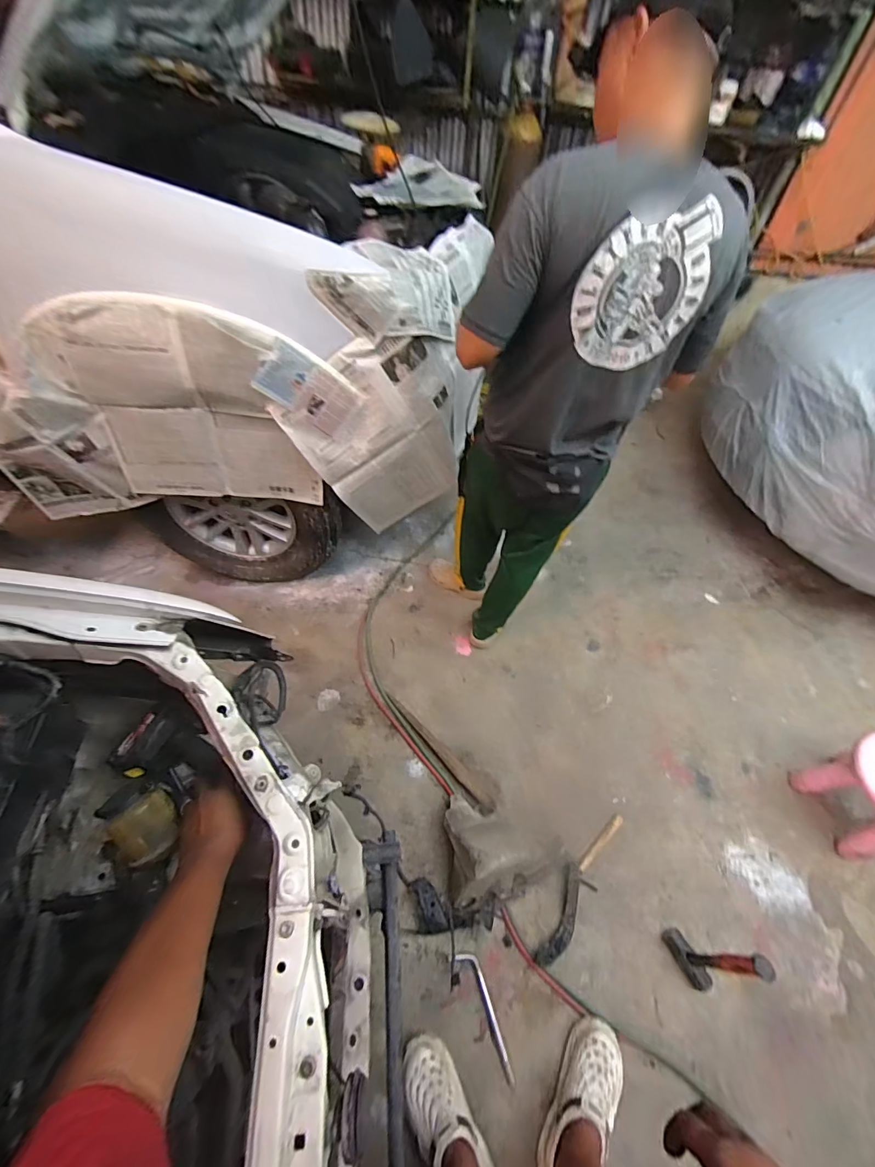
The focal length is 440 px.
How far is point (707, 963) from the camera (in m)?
1.013
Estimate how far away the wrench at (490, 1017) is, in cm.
110.6
